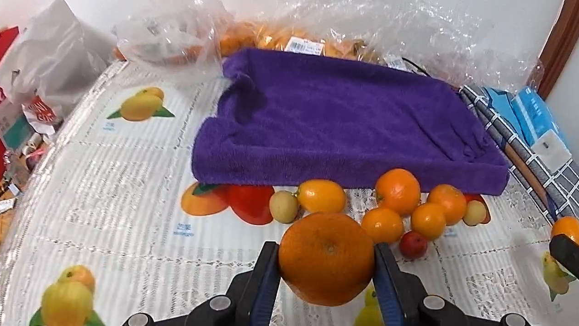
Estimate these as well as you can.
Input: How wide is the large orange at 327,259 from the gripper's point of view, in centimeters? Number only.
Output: 3.7
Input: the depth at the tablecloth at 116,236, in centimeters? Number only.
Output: 17.7
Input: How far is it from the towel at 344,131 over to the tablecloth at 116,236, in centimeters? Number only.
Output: 26.0
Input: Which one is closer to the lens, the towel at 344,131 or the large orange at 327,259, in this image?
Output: large orange
